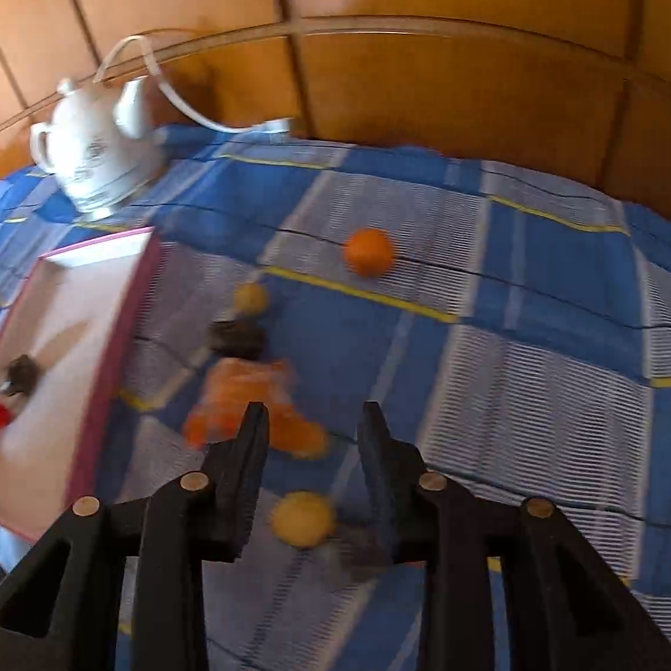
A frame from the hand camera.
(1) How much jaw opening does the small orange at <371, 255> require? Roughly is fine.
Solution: 40 millimeters.
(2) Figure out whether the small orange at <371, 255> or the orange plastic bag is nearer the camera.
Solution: The orange plastic bag.
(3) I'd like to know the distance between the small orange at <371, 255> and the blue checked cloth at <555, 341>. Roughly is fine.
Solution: 157 millimeters.
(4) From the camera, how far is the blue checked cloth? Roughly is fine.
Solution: 228 millimeters.
